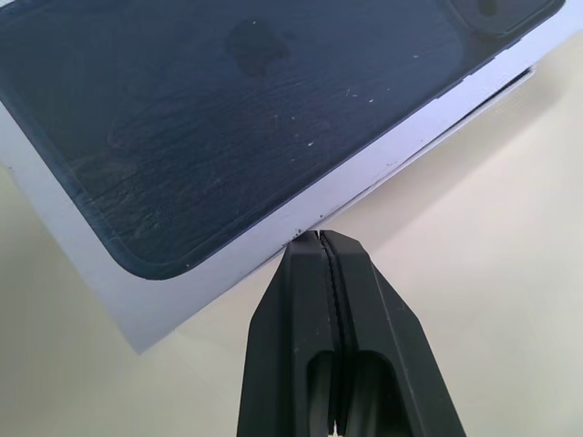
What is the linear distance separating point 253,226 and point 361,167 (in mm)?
33

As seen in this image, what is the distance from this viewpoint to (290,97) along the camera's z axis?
0.330ft

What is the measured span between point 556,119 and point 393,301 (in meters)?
0.157

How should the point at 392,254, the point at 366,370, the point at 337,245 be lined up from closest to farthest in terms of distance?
the point at 366,370
the point at 337,245
the point at 392,254

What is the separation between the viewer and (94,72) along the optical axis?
0.320 ft

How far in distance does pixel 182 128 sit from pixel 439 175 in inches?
4.38

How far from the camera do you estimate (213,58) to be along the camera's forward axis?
101mm

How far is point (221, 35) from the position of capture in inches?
4.01

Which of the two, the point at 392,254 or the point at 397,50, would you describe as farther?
the point at 392,254

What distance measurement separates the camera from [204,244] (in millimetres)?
90

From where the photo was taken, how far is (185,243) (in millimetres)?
90

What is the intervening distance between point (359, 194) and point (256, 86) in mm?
42

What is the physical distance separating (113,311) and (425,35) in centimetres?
11.6

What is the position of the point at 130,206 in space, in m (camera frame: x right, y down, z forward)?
(-0.040, -0.003, 0.091)

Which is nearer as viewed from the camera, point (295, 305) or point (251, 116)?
point (295, 305)

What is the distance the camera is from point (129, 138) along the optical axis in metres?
0.095

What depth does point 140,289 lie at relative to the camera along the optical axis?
8.7 centimetres

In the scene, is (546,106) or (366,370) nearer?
(366,370)

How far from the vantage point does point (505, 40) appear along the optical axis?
4.32 inches

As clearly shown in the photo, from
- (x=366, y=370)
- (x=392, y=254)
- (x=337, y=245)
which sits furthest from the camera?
(x=392, y=254)

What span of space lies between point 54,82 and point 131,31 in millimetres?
25

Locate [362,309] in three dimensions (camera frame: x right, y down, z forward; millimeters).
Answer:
(14, 17, 65)

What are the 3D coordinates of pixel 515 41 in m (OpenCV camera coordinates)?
(0.071, -0.055, 0.110)
